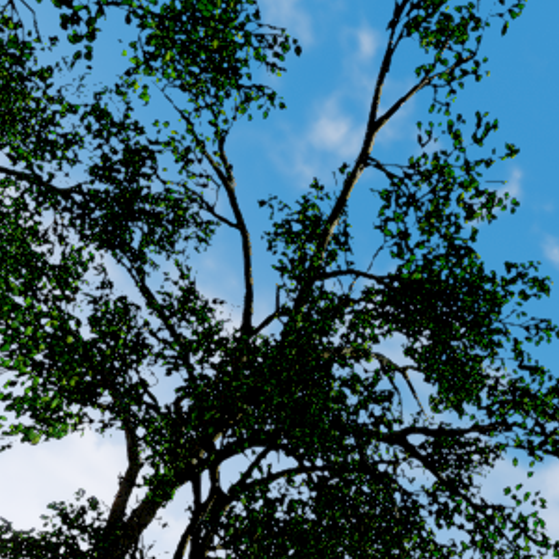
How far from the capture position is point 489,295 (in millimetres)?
18995

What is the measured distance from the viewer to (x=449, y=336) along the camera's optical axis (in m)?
20.4

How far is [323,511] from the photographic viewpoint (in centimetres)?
2122

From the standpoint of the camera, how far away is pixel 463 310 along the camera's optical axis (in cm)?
2010

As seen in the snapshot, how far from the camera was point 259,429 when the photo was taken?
11.1 m

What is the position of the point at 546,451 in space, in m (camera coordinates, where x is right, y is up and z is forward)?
(6.61, -4.24, 13.47)

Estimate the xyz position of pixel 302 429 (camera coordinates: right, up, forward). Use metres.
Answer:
(0.51, -2.58, 10.13)

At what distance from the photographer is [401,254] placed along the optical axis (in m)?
11.6

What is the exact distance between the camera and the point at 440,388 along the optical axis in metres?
20.3

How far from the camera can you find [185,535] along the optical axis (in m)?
13.0

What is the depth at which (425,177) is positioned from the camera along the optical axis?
1639 centimetres
